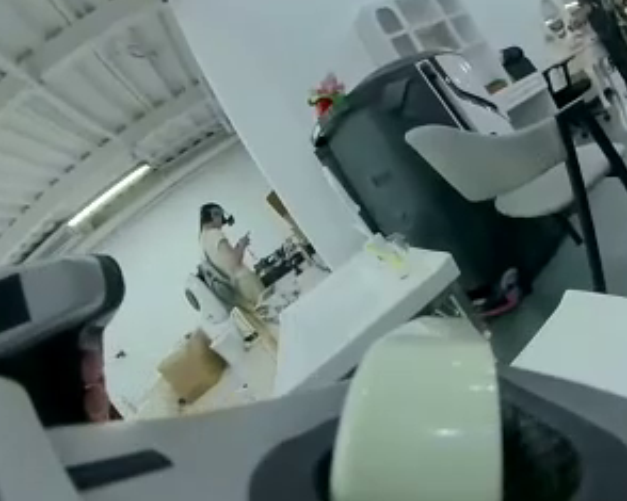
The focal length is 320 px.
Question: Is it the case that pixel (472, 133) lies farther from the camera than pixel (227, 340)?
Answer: No

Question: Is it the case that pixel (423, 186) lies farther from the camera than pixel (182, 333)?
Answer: No

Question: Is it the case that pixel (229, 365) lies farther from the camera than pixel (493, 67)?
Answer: Yes

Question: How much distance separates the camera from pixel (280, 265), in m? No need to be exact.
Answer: 2.7

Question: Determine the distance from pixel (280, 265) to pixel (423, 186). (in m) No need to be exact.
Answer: 1.8

